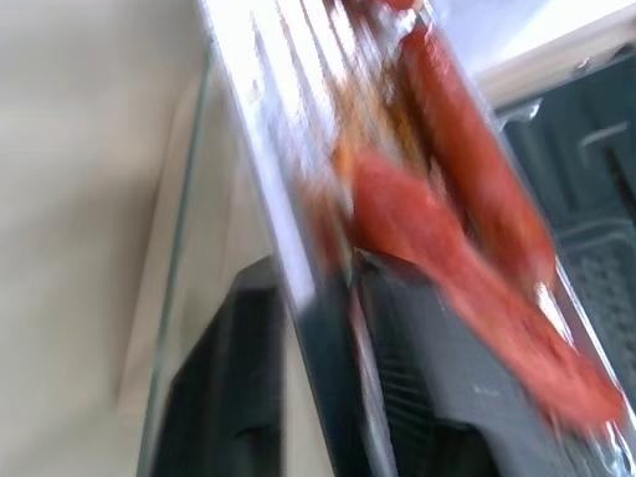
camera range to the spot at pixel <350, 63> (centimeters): 15.3
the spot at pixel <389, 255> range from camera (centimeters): 10.2
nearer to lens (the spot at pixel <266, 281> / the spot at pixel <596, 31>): spot at pixel <266, 281>
